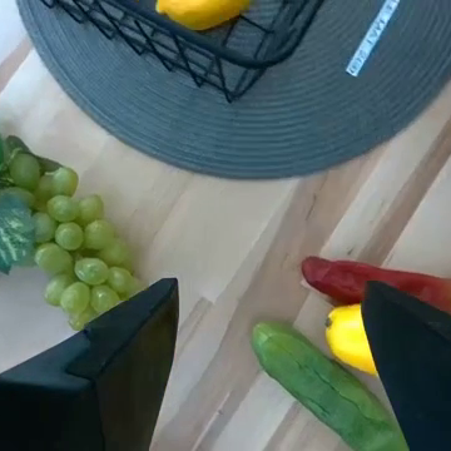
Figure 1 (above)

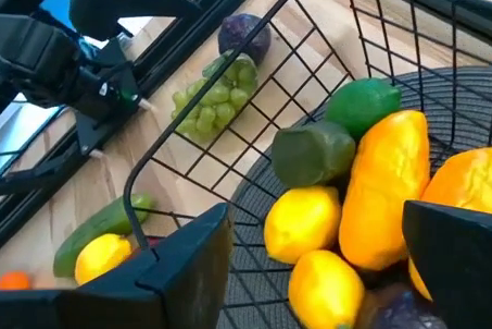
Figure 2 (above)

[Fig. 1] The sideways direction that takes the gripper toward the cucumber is right.
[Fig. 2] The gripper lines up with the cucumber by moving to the left.
